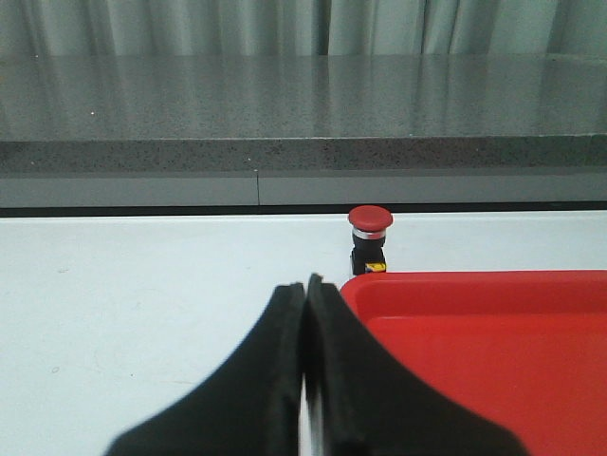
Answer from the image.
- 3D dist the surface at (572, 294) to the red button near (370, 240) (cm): 17.2
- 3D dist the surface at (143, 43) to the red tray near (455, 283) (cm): 100.6
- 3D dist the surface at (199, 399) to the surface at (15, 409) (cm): 32.2
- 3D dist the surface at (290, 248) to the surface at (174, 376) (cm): 19.4
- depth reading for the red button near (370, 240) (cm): 39.5
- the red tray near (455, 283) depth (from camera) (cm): 38.8
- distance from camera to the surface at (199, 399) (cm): 6.9
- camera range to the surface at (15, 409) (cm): 31.4
